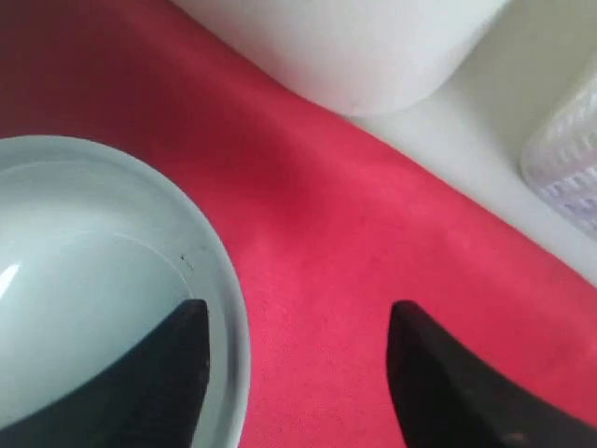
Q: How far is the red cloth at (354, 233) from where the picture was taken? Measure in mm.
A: 170
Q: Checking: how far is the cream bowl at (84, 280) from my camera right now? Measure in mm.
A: 171
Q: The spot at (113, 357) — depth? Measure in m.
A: 0.168
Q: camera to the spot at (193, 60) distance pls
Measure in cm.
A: 17.7
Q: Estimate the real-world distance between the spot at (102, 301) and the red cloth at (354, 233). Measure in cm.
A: 9.6
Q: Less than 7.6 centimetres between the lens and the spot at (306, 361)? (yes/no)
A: no
